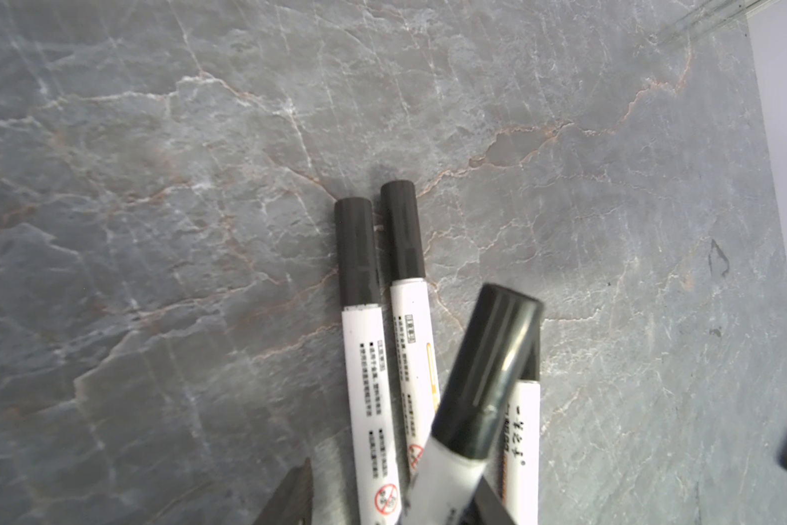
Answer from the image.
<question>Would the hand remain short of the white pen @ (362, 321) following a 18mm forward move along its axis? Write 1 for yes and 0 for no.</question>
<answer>1</answer>
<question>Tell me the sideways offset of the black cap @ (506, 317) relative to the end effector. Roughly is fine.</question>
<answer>It's 3cm to the right.</answer>
